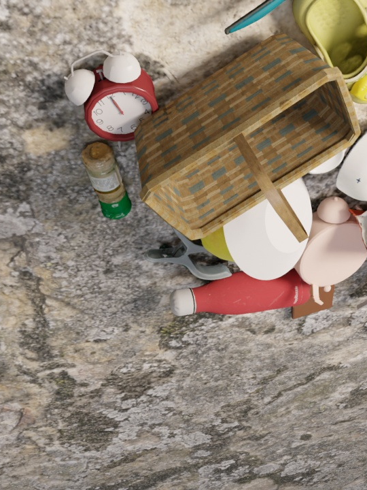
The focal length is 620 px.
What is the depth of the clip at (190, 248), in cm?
97.9
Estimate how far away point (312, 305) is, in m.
1.187
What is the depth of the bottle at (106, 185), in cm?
80.5
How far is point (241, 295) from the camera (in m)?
1.014
